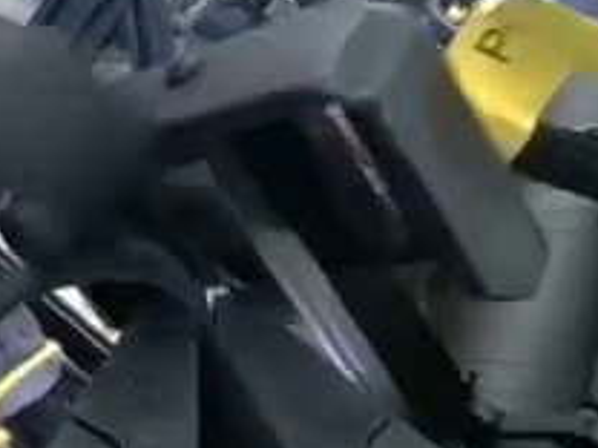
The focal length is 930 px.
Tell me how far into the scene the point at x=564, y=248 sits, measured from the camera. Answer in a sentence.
The distance from the camera to the point at x=564, y=248 is 0.157 m.
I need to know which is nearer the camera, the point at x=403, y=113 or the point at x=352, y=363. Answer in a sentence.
Comparing the point at x=403, y=113 with the point at x=352, y=363, the nearer to the camera is the point at x=403, y=113.
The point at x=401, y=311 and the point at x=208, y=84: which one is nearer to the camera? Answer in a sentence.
Of the point at x=401, y=311 and the point at x=208, y=84, the camera is closer to the point at x=208, y=84.
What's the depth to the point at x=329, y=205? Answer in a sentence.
The point at x=329, y=205 has a depth from the camera of 0.115 m.
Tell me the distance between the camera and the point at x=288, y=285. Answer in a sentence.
The distance from the camera to the point at x=288, y=285 comes out to 0.110 m.
